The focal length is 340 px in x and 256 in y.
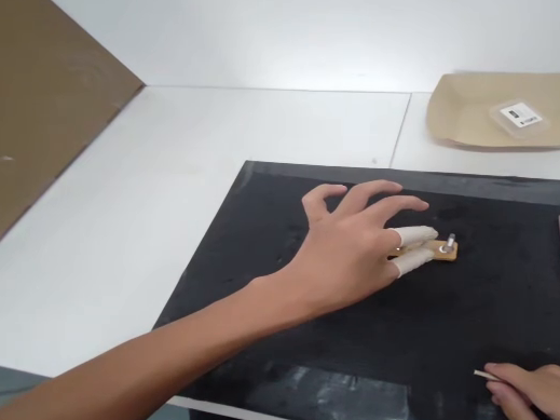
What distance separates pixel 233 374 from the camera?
312 millimetres

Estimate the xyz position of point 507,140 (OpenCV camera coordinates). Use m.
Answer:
(0.245, -0.105, 0.328)

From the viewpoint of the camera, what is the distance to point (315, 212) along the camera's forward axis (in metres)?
0.263

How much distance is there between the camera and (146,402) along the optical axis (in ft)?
0.775

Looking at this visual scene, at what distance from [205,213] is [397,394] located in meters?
0.316

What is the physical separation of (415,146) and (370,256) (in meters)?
0.233

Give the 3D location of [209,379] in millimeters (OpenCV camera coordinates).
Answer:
(-59, 196, 317)

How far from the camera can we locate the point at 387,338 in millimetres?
273

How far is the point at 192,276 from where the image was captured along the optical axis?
387mm

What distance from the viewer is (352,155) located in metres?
0.406

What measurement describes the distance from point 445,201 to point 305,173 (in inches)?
6.61

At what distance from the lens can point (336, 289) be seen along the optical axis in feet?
0.740

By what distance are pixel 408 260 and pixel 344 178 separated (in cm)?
16.7

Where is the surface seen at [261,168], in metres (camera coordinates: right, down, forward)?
(-0.019, -0.064, 0.440)

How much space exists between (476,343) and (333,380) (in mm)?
128

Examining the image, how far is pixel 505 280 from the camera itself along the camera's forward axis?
25.7cm

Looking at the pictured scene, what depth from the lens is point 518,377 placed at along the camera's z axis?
0.622 feet

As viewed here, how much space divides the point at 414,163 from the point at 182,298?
0.308 metres
